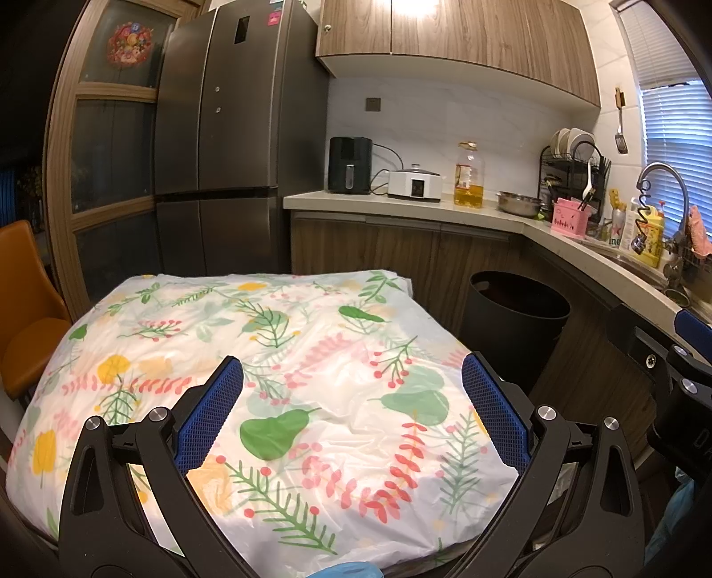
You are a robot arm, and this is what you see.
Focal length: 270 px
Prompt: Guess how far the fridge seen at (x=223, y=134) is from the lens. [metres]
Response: ~0.889 metres

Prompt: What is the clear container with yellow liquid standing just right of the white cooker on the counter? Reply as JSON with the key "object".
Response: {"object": "bottle of cooking oil"}

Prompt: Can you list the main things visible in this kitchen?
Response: In view are a fridge, a table with a leaf-patterned cover, an orange chair, a black bin, wooden cabinets, an air fryer, a white cooker, an oil bottle, a metal bowl, a dish rack, a pink basket, a sink with a tap, a hanging spatula and a window with blinds.

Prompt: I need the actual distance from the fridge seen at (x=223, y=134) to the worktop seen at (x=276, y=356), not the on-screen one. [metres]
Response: ~0.975 metres

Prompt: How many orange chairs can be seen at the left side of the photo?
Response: There is one orange chair.

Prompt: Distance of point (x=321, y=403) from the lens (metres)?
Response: ~0.302 metres

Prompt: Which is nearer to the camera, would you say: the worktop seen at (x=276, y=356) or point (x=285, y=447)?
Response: Point (x=285, y=447)

